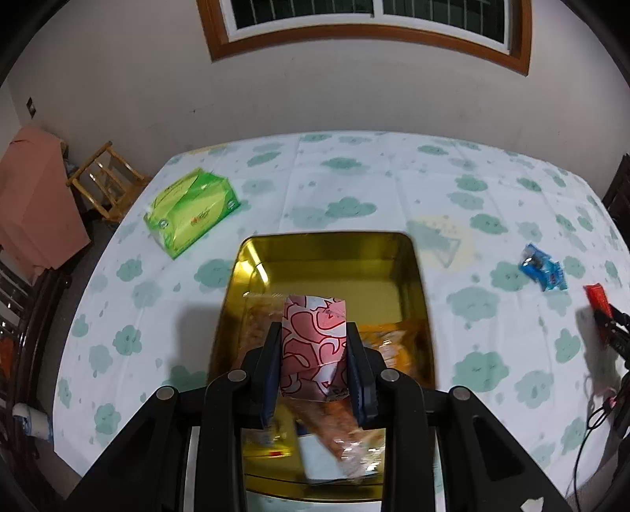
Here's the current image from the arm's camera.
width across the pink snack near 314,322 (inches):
1.1
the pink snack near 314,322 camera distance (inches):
4.2
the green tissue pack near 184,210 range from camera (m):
0.295
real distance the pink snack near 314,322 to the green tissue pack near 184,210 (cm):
28.0
